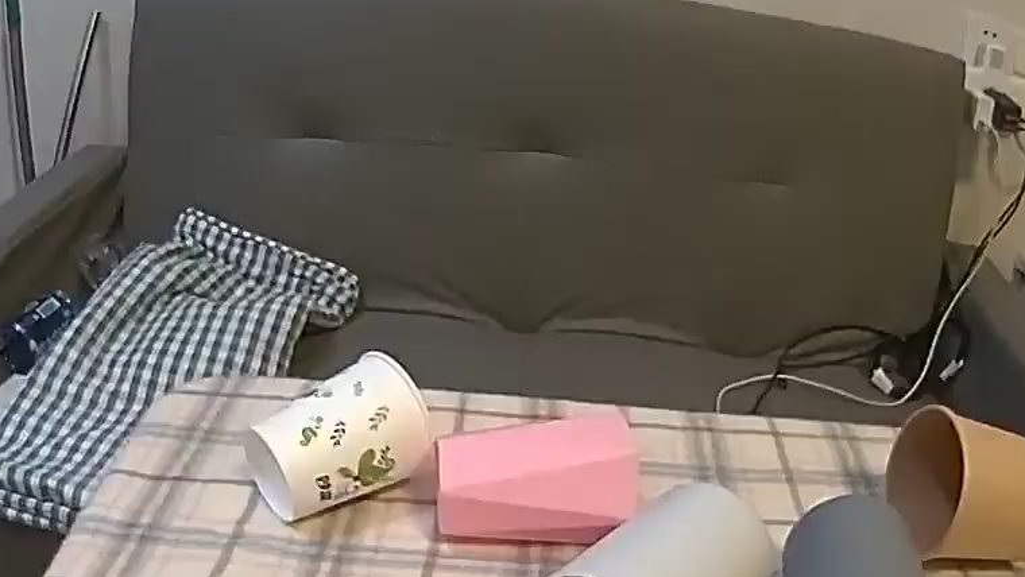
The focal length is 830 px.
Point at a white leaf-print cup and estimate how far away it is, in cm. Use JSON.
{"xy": [333, 436], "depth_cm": 40.9}
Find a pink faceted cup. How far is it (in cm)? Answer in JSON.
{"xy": [538, 476], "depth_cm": 39.5}
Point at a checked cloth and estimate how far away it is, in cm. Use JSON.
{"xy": [171, 348], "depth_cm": 88.8}
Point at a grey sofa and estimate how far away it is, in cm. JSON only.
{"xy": [536, 200], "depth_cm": 104.6}
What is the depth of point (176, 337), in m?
0.901
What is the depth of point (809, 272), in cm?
102.1
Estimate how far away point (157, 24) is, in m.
1.039
